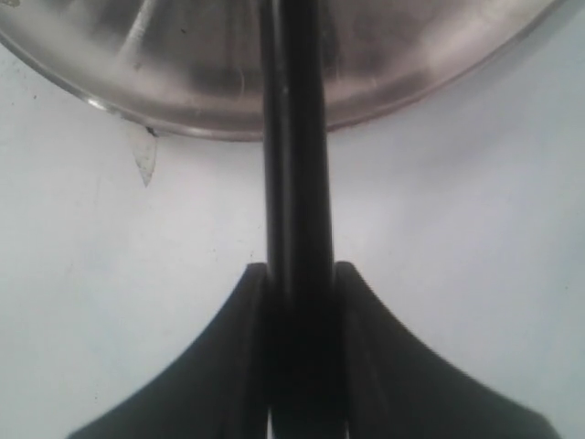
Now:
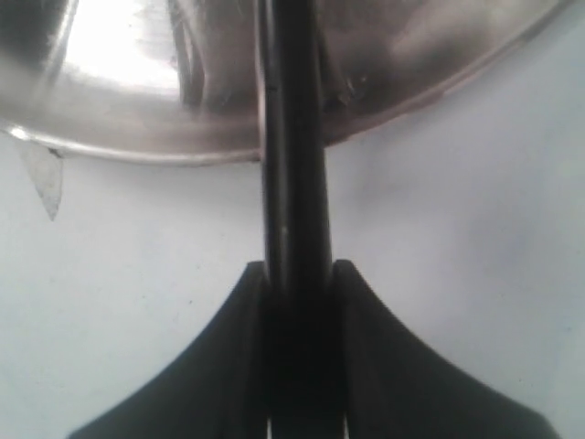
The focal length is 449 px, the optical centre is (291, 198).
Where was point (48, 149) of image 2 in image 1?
[147, 129]
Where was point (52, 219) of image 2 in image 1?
[146, 186]
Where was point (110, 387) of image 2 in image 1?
[183, 327]
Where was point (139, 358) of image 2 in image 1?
[208, 303]
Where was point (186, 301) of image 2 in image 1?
[249, 256]
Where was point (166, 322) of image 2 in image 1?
[232, 273]
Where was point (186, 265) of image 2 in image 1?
[251, 227]
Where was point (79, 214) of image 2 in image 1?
[167, 182]
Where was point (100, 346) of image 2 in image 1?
[177, 291]
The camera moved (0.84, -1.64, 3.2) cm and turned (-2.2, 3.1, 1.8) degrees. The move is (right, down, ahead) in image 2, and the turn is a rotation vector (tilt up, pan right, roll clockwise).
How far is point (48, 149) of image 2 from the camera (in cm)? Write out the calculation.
Same point in image 1: (147, 129)
Lens distortion: small
Without the rotation = (147, 129) rotated by (2.2, -3.1, -1.8) degrees = (116, 115)
Shift in x = 116 - 48 = 68 px
Pixels from centre = 116 - 291 = -175 px
Depth = (focal length * move right - pixels from centre * move ahead) / shift = (449 * 0.84 - (-175) * 3.2) / 68 = (377.16 - (-560)) / 68 = 937.16 / 68 = 13.8 cm
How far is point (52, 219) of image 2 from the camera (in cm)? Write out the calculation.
Same point in image 1: (146, 186)
Lens distortion: small
Without the rotation = (146, 186) rotated by (2.2, -3.1, -1.8) degrees = (118, 173)
Shift in x = 118 - 52 = 66 px
Pixels from centre = 118 - 291 = -173 px
Depth = (focal length * move right - pixels from centre * move ahead) / shift = (449 * 0.84 - (-173) * 3.2) / 66 = (377.16 - (-553.6)) / 66 = 930.76 / 66 = 14.1 cm
